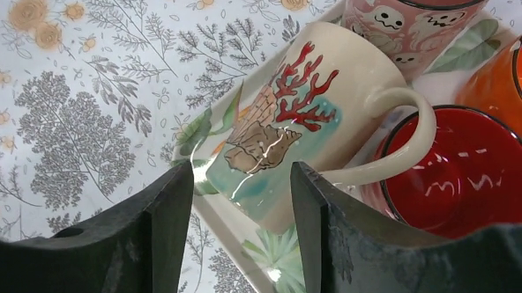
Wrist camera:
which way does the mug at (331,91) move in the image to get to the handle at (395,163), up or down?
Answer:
down
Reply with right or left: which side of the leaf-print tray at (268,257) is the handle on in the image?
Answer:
right
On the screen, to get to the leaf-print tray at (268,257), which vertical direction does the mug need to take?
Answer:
down
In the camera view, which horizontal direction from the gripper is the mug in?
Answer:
right
